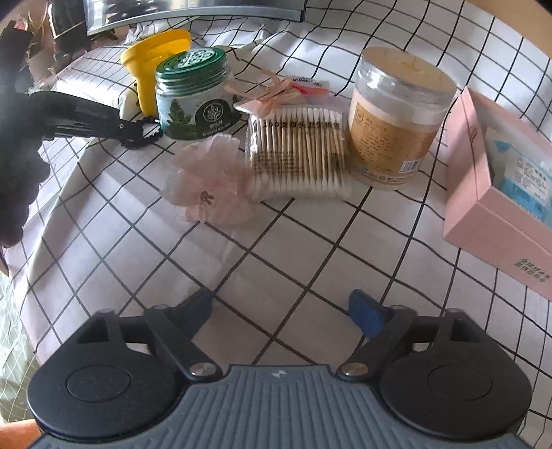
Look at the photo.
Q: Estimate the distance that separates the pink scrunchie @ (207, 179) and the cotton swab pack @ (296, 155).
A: 2.7 in
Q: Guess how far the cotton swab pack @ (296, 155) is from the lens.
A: 7.1 in
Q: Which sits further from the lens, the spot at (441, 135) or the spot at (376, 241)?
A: the spot at (441, 135)
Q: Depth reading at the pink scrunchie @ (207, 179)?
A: 6.0 in
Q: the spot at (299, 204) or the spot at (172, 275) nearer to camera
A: the spot at (172, 275)
